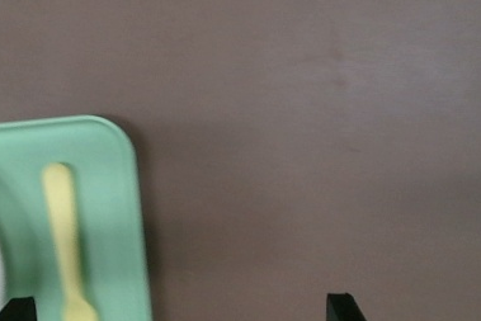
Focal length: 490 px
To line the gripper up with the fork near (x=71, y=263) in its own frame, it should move 9.7 cm to the left and 7.1 cm down.
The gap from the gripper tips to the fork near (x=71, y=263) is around 23.7 cm.
